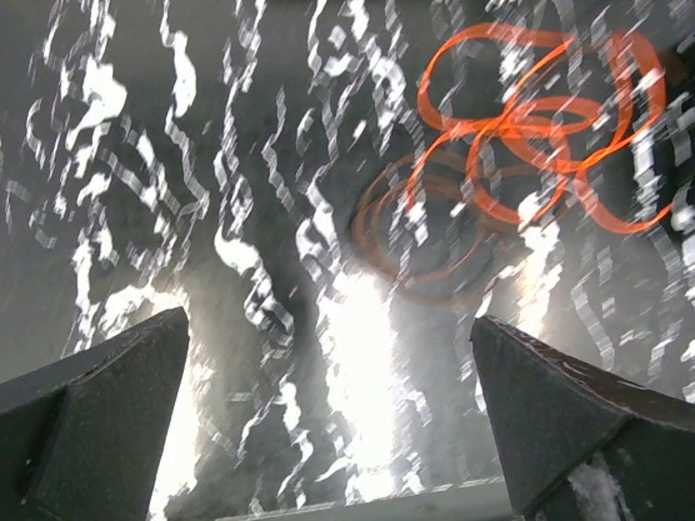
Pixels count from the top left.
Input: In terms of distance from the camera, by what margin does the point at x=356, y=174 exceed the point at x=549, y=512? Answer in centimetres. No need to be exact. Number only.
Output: 24
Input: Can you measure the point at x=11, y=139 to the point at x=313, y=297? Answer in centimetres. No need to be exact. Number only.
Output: 22
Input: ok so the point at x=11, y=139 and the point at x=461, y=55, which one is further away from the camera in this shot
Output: point at x=461, y=55
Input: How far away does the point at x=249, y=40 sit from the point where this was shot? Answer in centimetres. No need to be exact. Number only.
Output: 33
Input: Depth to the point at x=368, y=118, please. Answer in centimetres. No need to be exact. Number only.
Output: 34
